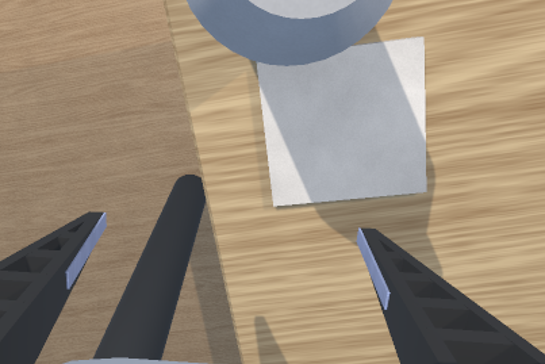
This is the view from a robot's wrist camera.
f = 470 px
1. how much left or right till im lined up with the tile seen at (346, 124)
Something like 5.5cm to the right.
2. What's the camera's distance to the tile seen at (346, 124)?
It's roughly 24.1cm from the lens.
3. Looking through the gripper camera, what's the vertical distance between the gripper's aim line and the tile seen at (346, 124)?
Target offset 0.2cm up.
